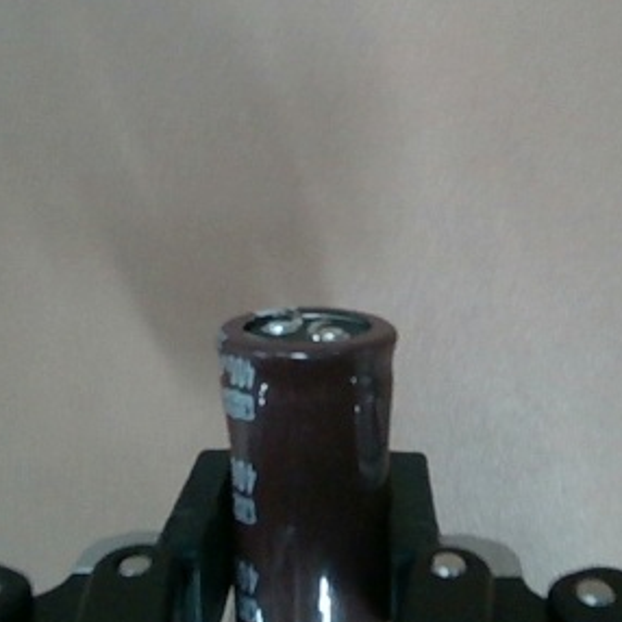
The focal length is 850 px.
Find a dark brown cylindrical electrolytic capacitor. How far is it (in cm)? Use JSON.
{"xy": [305, 370], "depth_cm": 12.4}
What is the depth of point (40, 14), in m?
0.189
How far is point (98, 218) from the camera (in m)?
0.197
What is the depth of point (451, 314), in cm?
20.9
